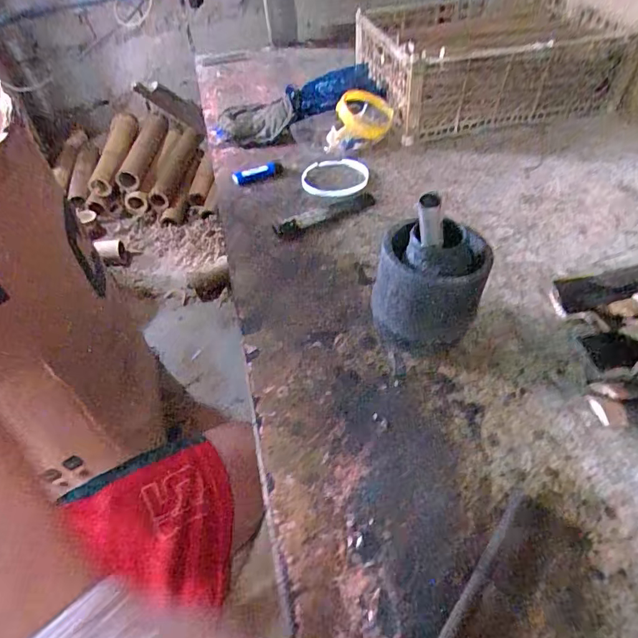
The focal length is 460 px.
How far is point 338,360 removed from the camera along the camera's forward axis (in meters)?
0.480

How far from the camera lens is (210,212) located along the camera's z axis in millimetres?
1457

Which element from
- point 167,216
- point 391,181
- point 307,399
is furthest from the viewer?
point 167,216

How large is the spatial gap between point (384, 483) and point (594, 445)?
0.189 metres

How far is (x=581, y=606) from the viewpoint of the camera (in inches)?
12.86

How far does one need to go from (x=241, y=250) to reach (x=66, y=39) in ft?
4.831

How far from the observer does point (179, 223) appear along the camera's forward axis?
1483mm

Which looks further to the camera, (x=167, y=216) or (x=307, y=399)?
(x=167, y=216)

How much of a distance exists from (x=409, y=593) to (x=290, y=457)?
5.50 inches

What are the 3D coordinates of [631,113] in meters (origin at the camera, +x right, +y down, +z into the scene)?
(0.544, -0.358, 0.808)

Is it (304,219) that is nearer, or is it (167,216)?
(304,219)

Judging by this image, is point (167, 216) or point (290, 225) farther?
point (167, 216)

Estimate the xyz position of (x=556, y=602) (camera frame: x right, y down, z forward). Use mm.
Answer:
(167, 200, 328)

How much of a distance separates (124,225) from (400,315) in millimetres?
1331

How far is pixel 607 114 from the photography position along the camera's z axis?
2.669 feet

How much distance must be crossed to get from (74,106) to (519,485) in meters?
1.885

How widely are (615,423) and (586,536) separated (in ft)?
0.358

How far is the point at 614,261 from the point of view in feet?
1.880

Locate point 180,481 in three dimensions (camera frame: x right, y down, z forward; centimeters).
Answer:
(-14.4, 17.0, 48.3)

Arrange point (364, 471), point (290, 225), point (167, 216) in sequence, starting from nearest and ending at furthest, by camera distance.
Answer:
1. point (364, 471)
2. point (290, 225)
3. point (167, 216)

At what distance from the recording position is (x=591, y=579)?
1.109ft

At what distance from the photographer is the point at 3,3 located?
4.928 ft

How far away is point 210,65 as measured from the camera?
1.086 m
